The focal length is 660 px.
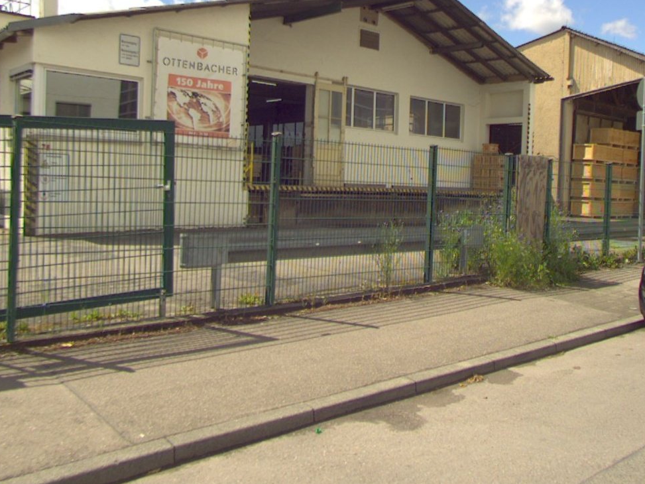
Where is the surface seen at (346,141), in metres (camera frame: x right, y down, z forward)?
(0.73, -2.93, 19.86)

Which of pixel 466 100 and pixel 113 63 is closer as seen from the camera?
pixel 113 63

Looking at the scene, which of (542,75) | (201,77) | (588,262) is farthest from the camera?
(542,75)

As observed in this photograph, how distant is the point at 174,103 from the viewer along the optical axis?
1369 centimetres

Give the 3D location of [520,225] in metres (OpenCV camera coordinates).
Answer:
(2.85, -0.24, 9.56)

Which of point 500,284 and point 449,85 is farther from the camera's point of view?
point 449,85

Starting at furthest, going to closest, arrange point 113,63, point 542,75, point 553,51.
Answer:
1. point 553,51
2. point 542,75
3. point 113,63

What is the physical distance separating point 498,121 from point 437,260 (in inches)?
642

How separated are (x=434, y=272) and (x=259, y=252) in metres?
2.93

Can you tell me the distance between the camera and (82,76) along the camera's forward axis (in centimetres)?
1507

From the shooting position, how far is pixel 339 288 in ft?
25.5

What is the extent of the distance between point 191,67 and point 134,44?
1.29 metres

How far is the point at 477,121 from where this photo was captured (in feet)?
78.9

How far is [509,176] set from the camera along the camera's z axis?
9.35 meters

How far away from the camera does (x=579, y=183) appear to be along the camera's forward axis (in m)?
26.4

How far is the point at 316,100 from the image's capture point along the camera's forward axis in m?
18.9

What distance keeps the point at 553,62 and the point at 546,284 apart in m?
20.0

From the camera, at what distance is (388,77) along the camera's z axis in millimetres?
20820

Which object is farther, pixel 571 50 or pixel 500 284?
pixel 571 50

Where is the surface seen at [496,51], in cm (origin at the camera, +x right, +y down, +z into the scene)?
(586, -615, 2178)

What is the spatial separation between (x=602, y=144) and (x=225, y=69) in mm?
17727

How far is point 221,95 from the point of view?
46.7ft

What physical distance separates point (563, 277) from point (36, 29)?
391 inches
